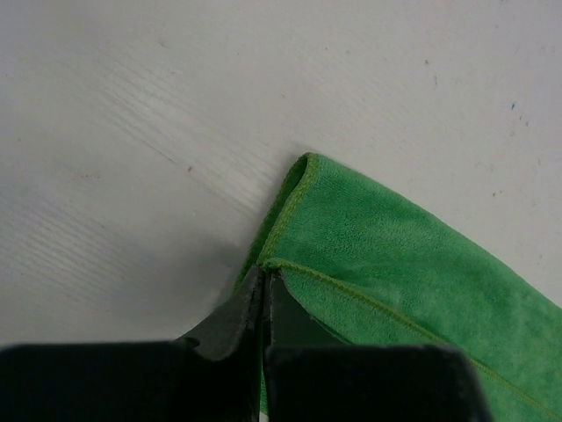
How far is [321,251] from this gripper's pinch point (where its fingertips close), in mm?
46

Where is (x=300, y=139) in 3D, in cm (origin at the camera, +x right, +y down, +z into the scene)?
(0.8, -4.0, 18.6)

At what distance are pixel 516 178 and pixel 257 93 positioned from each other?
0.192 metres

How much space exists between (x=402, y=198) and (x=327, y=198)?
0.160 feet

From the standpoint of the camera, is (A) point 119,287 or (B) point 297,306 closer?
(B) point 297,306

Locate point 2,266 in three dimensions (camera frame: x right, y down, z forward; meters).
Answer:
(-0.123, 0.023, 0.146)

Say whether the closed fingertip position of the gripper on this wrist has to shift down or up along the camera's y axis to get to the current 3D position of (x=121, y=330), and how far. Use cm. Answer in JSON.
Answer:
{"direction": "down", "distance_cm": 3.1}

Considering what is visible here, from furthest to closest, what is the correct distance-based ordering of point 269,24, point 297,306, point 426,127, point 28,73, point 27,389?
point 426,127, point 269,24, point 28,73, point 297,306, point 27,389

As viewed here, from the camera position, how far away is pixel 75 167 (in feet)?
0.500

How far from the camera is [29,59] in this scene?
0.145 m

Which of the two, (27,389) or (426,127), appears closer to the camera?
(27,389)

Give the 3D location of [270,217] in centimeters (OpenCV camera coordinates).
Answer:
(-0.9, 0.2, 18.0)

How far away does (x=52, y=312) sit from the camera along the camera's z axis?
153mm

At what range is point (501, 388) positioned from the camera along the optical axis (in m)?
0.244

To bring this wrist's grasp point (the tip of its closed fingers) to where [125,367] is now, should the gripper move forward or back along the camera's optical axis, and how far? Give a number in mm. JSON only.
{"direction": "back", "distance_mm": 117}

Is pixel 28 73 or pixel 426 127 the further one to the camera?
pixel 426 127

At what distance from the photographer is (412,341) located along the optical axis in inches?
8.21

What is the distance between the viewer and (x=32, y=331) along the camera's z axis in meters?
0.151

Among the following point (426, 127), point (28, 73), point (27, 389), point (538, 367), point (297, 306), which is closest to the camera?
point (27, 389)

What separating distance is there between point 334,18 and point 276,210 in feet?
0.366

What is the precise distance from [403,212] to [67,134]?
0.575ft

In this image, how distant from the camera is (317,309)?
184 mm

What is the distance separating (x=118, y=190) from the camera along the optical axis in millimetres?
159

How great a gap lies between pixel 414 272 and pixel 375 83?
0.376 feet

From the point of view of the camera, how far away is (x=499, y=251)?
9.37 inches

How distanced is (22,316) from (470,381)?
180mm

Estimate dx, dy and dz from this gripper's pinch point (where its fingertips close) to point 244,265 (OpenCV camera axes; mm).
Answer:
(-14, 2, 29)
